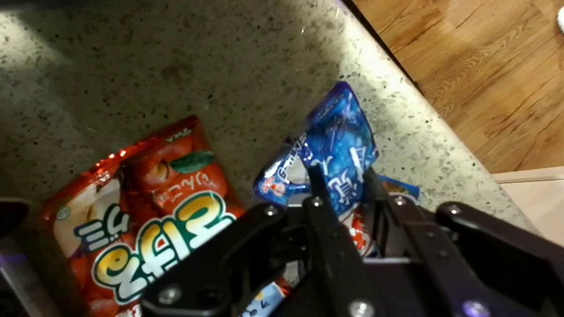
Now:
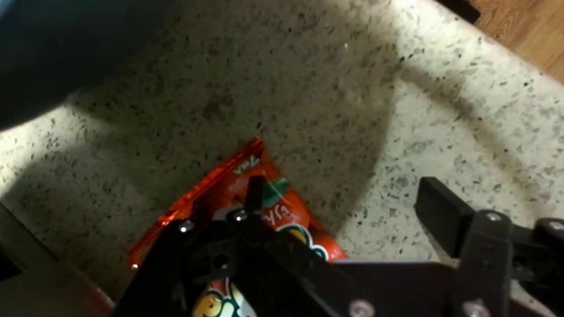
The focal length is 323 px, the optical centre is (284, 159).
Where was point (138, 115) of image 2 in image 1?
[98, 57]
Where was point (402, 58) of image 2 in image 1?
[342, 76]
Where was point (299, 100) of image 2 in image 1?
[251, 85]
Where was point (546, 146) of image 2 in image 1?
[431, 172]
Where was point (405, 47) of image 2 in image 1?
[346, 68]
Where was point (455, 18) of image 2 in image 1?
[388, 58]
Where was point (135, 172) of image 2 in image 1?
[78, 108]
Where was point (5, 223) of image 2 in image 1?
out of view
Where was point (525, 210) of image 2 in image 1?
hidden
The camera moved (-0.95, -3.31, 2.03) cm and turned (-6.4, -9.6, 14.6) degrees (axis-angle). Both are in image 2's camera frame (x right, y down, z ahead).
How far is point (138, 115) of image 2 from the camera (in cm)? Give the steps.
Same point in image 1: (98, 57)
Lens distortion: small
With the camera's turn undone = (98, 57) rotated by (6.4, 9.6, -14.6) degrees = (137, 68)
Disparity in y = 68 - 115 = -47 px
Pixels from centre = 68 - 159 = -91 px
Depth = (focal length * move down - pixels from centre * move ahead) / disparity = (323 * (-3.31) - (-91) * 2.03) / (-47) = (-1069.13 - (-184.73)) / (-47) = -884.4 / (-47) = 18.8 cm
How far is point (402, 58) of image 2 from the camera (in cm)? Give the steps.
Same point in image 1: (342, 76)
Lens distortion: small
With the camera's turn undone = (342, 76) rotated by (6.4, 9.6, -14.6) degrees = (373, 12)
Disparity in y = 12 - 58 = -46 px
Pixels from centre = 12 - 159 = -147 px
Depth = (focal length * move down - pixels from centre * move ahead) / disparity = (323 * (-3.31) - (-147) * 2.03) / (-46) = (-1069.13 - (-298.41)) / (-46) = -770.72 / (-46) = 16.8 cm
